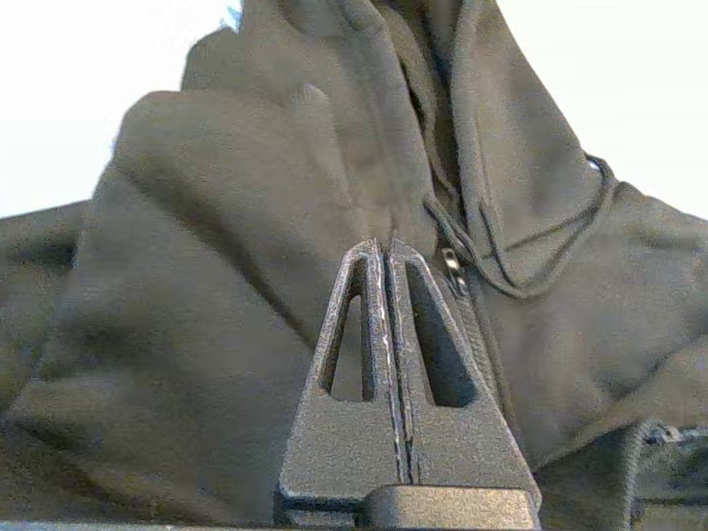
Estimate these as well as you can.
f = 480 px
sensor-to-spot at (x=150, y=445) distance	16.3cm
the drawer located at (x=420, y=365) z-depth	Not in frame
zipper in frame	Y
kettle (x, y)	No kettle in this image
